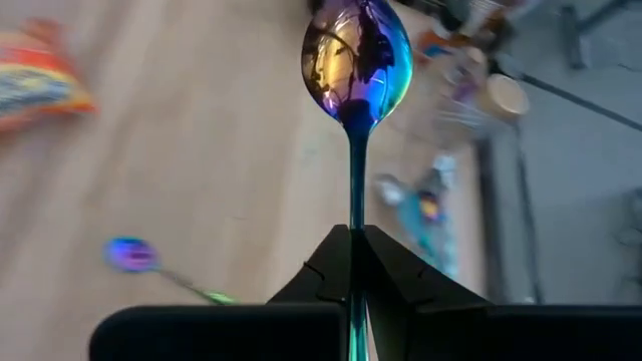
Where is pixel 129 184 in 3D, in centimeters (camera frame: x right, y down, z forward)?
(-20.3, 0.1, 34.1)

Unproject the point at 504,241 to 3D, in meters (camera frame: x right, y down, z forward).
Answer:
(0.270, 0.087, 0.480)

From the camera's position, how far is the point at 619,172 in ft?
7.01

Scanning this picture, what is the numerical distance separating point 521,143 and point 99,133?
6.939 ft

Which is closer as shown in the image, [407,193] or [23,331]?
[23,331]

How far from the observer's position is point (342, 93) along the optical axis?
0.11 m

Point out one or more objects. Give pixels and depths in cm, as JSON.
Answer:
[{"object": "iridescent spoon", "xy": [357, 50], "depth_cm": 10.5}]

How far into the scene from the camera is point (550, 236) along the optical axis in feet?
5.68

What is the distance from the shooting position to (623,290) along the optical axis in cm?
176.7

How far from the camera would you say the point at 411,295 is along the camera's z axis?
2.42 inches

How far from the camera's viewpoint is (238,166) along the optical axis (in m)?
0.39

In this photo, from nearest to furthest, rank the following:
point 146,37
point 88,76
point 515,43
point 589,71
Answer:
point 88,76 → point 146,37 → point 515,43 → point 589,71

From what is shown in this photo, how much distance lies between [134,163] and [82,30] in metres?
0.18

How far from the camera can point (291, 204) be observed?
39.5cm

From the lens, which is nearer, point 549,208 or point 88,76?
point 88,76

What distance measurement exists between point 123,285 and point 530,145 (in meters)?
2.19

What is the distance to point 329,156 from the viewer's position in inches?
17.15

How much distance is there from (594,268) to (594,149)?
84.5cm
